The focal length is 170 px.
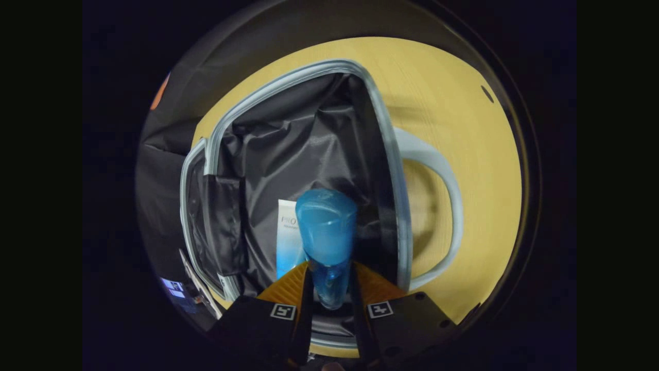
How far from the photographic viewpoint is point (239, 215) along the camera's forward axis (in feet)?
0.783

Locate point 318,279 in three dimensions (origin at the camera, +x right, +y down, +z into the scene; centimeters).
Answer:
(-0.5, 6.1, 10.6)

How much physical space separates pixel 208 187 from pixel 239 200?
0.055 meters

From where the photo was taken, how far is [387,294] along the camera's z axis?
0.258 feet

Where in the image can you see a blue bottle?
(326,231)

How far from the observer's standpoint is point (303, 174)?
0.201m

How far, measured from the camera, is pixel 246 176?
0.793 feet

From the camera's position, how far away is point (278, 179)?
216 millimetres

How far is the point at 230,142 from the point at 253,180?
9.3 centimetres

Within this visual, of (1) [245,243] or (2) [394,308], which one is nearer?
(2) [394,308]

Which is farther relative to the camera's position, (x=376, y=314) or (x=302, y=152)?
(x=302, y=152)

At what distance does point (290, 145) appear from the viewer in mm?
208

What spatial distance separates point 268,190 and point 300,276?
151 millimetres

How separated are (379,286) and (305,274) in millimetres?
53

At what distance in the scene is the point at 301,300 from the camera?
0.080 m

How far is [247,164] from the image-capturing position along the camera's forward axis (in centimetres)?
23.9

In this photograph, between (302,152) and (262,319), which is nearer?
(262,319)

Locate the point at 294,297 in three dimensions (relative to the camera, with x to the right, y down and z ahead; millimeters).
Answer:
(-18, 63, 82)
